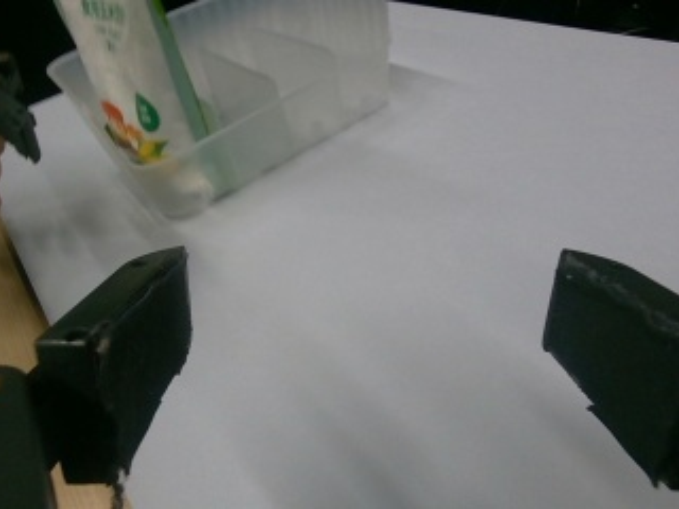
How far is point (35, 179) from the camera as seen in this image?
410 millimetres

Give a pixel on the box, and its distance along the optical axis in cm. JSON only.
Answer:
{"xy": [298, 96], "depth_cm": 32.2}

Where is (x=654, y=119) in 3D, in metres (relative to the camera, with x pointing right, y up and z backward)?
(0.215, 0.092, -0.321)

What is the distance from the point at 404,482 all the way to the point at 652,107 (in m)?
0.313

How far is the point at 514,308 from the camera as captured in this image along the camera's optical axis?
9.10 inches

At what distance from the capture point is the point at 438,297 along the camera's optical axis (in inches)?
9.55

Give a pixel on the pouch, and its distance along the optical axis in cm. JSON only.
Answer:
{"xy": [132, 81], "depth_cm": 28.5}

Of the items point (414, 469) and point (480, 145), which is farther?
point (480, 145)

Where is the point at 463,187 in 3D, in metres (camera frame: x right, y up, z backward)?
(0.080, 0.044, -0.303)

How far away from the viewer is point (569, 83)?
0.374m

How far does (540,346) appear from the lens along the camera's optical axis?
8.43 inches

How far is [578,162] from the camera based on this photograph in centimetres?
30.3

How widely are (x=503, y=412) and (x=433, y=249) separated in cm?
10.1

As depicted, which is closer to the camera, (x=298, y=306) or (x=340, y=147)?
(x=298, y=306)

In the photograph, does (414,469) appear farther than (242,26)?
No

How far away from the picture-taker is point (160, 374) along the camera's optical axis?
0.073 metres

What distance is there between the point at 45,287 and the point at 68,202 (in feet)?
0.332

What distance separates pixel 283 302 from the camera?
25.8 centimetres

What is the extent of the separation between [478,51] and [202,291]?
0.346m
